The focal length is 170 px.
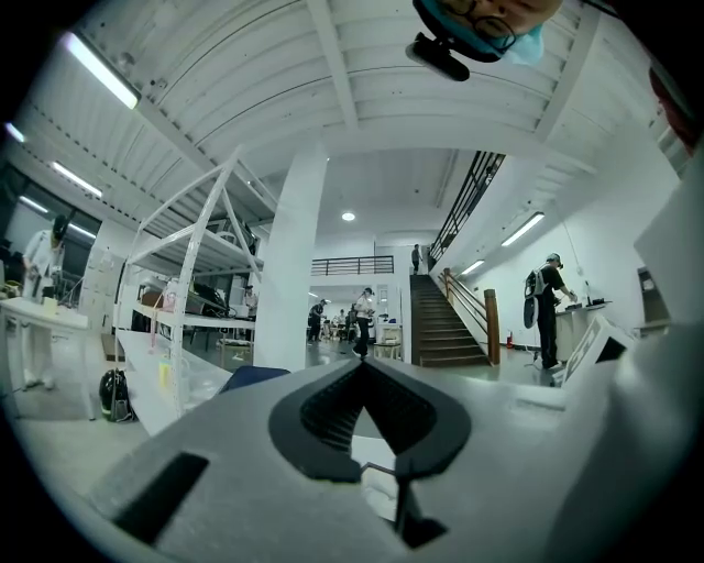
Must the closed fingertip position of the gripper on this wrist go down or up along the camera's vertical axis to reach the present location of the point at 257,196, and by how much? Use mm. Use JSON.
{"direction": "up", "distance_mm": 639}

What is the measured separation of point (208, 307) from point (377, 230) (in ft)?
22.599

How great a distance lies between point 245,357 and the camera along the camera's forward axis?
2435 mm

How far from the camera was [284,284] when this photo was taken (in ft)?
3.012

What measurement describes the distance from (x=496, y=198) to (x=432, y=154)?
11.385 feet

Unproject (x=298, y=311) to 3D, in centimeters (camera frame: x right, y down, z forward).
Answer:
(-35.8, 19.7, 99.3)

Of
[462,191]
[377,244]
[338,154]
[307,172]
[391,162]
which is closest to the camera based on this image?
[307,172]

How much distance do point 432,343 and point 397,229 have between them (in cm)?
528.3

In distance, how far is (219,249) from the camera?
808 millimetres

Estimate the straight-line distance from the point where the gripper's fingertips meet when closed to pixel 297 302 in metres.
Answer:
0.957

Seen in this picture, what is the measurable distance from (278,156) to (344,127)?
78.8 centimetres

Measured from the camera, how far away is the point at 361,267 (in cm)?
700.6

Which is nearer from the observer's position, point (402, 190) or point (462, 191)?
point (462, 191)

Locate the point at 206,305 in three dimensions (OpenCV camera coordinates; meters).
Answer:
(-1.055, 0.176, 0.929)

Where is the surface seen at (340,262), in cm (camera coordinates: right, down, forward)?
(-67.7, -77.5, 709.7)

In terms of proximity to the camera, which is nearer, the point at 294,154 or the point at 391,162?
the point at 294,154

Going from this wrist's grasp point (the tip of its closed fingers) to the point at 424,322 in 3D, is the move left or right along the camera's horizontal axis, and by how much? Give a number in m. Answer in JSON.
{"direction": "right", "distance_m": 1.450}

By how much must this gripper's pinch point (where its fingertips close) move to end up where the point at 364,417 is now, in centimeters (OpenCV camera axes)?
(6.7, 116.6, 111.6)

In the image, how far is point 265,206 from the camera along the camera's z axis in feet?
3.603

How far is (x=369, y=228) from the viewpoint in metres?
7.197

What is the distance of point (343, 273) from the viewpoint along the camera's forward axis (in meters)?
6.936

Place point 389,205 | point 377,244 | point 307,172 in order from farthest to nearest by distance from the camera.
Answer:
1. point 377,244
2. point 389,205
3. point 307,172

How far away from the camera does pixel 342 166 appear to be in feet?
15.554

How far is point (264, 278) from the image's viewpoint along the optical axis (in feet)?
3.058

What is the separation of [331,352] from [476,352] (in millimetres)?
3033

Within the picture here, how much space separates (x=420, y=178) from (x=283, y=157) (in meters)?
5.334

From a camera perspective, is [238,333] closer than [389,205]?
Yes
